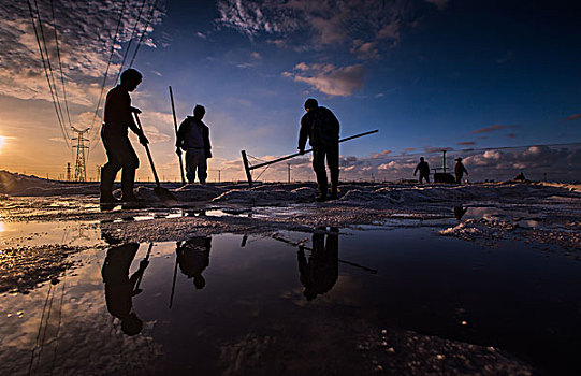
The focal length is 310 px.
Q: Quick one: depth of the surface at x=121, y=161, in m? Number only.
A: 3.02
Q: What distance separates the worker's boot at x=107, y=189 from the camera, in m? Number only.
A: 3.15
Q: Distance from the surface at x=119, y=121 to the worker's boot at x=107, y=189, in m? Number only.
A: 0.70
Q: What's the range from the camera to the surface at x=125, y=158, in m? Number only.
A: 3.03
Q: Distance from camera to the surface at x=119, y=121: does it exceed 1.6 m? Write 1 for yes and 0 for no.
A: 1
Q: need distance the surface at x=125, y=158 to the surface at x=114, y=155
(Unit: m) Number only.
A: 0.09
